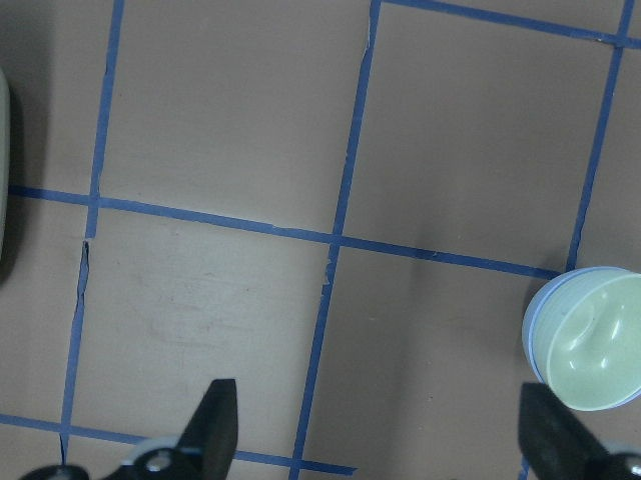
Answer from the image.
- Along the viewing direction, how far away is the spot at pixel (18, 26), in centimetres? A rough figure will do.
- 44 cm from the camera.
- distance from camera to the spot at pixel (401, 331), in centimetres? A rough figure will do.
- The depth is 48 cm.
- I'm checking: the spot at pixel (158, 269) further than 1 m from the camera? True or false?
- False.
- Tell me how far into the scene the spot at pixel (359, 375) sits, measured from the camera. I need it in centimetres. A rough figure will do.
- Around 48 cm.
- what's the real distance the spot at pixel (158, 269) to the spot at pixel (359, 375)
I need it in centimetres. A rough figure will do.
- Somewhere around 23 cm.
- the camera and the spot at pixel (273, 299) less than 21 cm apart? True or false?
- False.
